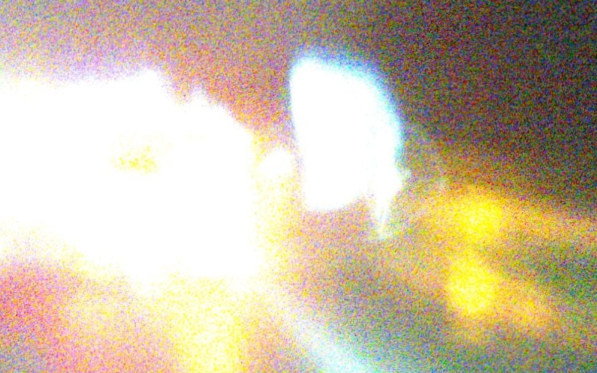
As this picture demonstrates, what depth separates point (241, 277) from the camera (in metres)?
26.6

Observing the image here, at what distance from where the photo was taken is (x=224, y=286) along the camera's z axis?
87.7 feet

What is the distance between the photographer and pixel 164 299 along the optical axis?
26816mm

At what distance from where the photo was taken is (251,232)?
26595mm

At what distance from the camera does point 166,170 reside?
26679 mm

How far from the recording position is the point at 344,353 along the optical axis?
64.6 feet

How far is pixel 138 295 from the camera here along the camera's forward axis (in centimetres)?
2651

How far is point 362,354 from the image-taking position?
19833 millimetres
